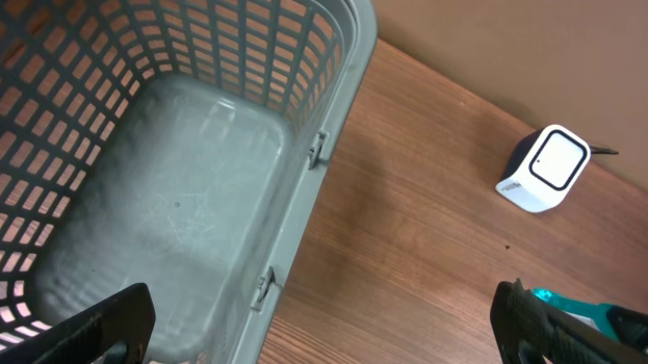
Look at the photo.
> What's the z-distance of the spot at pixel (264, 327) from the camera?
about 204 millimeters
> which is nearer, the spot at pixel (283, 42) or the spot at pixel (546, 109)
the spot at pixel (283, 42)
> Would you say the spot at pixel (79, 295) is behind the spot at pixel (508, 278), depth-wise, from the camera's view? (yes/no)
no
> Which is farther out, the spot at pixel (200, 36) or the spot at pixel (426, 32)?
the spot at pixel (426, 32)
